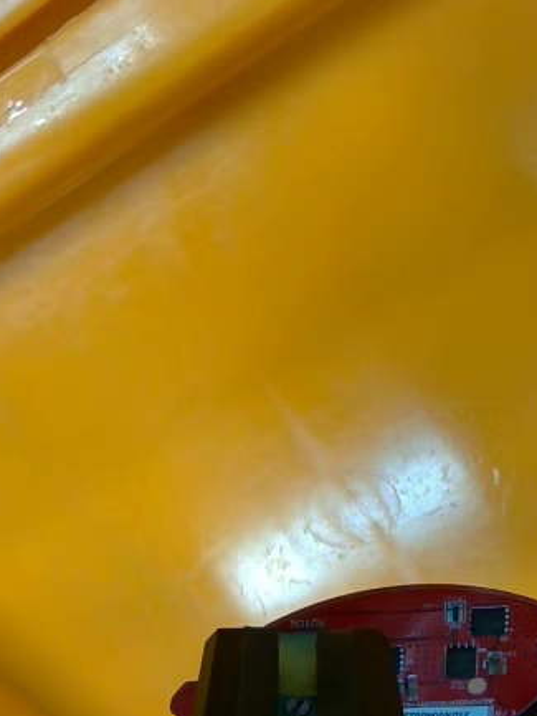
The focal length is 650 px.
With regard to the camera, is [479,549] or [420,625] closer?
[420,625]

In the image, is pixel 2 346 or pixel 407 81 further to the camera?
pixel 2 346

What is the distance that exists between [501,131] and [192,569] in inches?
6.64

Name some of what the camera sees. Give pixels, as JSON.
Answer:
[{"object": "green terminal block", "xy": [296, 703]}]

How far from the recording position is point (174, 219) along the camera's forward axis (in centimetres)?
17.4

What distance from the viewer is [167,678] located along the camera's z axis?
0.25 metres

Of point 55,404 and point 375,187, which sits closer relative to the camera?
point 375,187

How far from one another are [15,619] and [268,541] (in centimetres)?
9.4

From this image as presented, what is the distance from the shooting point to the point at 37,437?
0.20 meters

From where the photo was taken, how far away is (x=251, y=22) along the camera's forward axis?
0.15 m

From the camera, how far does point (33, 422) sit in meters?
0.20

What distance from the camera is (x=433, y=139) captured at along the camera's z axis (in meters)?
0.17

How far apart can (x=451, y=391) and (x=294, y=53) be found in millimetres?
107

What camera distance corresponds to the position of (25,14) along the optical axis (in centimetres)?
15.3

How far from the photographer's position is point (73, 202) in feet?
0.56

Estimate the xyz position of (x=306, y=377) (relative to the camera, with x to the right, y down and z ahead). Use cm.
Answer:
(1.1, 0.6, 19.5)

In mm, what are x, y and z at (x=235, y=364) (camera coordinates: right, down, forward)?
(-10, 2, 193)

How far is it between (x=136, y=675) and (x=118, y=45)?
0.703ft
